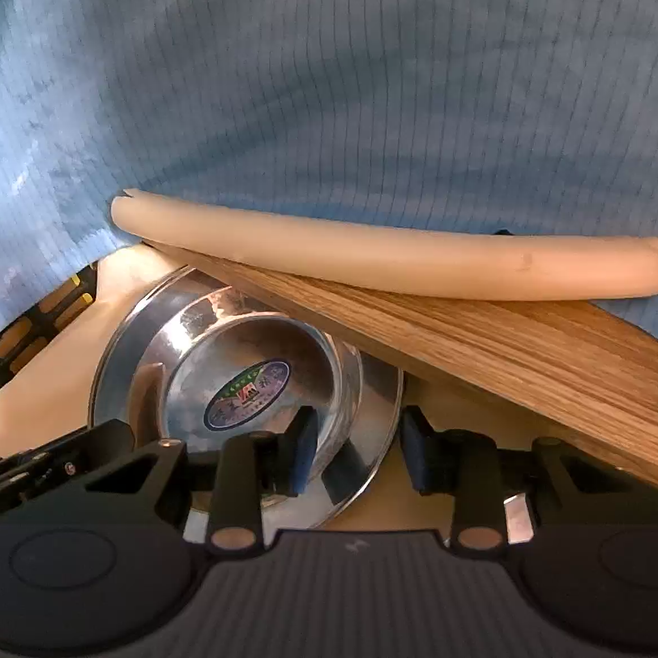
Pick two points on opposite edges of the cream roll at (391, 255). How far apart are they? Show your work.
Real span ≈ 2.1 cm
Edges: (388, 292), (394, 227)
Span in pixels = √((394 − 388)² + (292 − 227)²) = 65 px
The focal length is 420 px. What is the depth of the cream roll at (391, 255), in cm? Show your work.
Depth = focal length × real span ÷ span in pixels = 420 × 2.1 ÷ 65 = 13.6 cm
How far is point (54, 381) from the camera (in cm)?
19.6
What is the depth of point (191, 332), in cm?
21.4
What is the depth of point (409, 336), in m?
0.134
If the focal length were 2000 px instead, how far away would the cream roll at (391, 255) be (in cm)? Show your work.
Depth = focal length × real span ÷ span in pixels = 2000 × 2.1 ÷ 65 = 64.6 cm
